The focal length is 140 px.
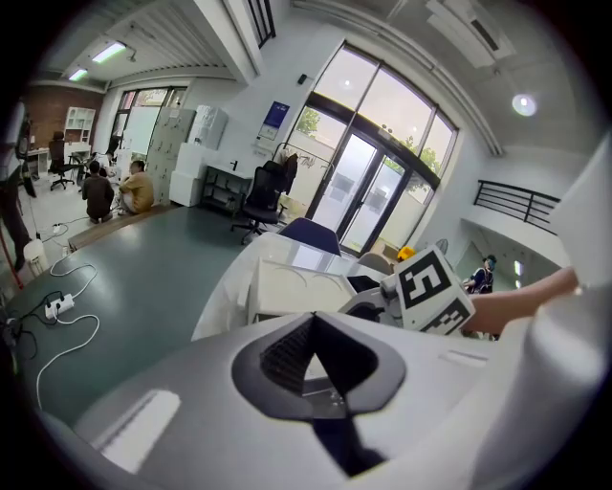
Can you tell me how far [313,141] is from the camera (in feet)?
7.402

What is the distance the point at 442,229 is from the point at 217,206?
13.883ft

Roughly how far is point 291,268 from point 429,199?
377.5cm

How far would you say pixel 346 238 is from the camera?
9.830ft

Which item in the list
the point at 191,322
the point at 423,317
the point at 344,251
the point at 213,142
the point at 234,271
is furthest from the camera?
the point at 344,251

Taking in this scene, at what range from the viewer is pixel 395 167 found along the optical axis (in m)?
2.453

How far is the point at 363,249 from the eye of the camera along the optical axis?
9.981 feet

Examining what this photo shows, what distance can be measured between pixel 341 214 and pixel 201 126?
287.8 centimetres

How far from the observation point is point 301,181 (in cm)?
248.0

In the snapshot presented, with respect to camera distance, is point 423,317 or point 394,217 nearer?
point 423,317

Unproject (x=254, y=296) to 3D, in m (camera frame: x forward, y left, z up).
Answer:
(0.234, 0.094, -0.092)

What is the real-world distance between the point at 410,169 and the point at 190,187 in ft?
13.137

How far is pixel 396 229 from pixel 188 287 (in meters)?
3.558

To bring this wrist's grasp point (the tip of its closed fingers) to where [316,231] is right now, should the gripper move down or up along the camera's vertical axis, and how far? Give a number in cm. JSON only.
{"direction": "up", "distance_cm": 12.8}

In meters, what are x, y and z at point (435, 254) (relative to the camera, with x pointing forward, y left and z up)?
(0.122, -0.133, -0.011)

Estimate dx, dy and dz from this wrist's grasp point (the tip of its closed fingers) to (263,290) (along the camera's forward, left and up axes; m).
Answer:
(0.125, 0.086, -0.027)

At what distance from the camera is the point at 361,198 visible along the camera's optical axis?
105.02 inches

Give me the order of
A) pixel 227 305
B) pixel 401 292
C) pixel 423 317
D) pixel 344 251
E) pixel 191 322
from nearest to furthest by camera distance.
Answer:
1. pixel 423 317
2. pixel 401 292
3. pixel 227 305
4. pixel 191 322
5. pixel 344 251

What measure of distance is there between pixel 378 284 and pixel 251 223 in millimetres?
2088

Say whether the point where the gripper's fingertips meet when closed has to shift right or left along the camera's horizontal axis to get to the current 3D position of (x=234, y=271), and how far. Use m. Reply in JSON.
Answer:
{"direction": "left", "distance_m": 0.198}

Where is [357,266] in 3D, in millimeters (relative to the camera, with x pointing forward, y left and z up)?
(754, -263, -124)

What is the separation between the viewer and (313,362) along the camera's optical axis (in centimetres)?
20.2

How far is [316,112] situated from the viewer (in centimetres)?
204.5

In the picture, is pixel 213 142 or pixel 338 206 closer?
pixel 213 142

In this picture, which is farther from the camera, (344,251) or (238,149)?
(344,251)

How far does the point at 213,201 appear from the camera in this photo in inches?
82.72

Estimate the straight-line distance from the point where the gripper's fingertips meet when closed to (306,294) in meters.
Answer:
0.180
